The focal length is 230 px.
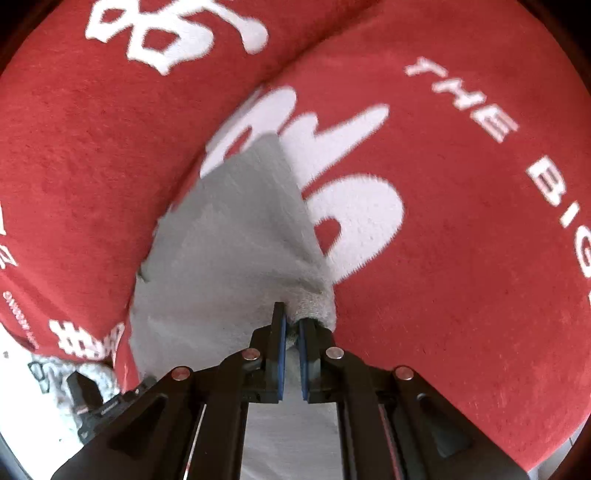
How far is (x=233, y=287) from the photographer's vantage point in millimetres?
188

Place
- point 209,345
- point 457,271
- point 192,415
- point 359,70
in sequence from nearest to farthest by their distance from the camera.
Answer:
point 192,415, point 457,271, point 359,70, point 209,345

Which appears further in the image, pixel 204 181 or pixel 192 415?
pixel 204 181

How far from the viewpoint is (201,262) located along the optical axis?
0.723ft

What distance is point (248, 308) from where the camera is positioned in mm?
173

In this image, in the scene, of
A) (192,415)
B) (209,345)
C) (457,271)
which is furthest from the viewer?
(209,345)

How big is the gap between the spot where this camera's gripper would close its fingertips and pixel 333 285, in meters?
0.032

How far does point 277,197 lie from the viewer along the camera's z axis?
0.172 metres

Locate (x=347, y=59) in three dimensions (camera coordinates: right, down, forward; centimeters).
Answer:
(5.1, -17.4, 14.7)

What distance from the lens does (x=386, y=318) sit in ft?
0.400

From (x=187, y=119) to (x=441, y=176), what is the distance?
10.42 inches

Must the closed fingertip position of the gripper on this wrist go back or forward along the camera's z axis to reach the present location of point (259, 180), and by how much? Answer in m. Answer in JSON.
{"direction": "forward", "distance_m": 0.056}

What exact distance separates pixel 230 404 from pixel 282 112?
0.217m

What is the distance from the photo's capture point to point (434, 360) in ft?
0.334

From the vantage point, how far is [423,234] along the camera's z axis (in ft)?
0.372

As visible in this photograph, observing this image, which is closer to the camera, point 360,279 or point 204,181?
point 360,279

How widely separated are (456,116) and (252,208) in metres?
0.173

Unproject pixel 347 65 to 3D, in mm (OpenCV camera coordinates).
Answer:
(50, -166, 147)

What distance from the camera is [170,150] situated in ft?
0.777

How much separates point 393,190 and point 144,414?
0.160 m

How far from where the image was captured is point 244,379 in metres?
0.068

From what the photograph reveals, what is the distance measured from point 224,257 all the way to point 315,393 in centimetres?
15.5

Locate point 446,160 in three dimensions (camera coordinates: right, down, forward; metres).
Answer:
(0.094, -0.055, 0.105)

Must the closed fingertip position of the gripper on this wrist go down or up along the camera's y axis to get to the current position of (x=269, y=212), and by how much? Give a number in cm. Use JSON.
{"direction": "up", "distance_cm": 6.7}

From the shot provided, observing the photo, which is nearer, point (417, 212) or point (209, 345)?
point (417, 212)

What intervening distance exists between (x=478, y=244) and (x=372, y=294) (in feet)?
0.232

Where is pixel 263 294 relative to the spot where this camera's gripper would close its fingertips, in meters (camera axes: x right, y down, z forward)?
(-0.022, -0.004, 0.039)
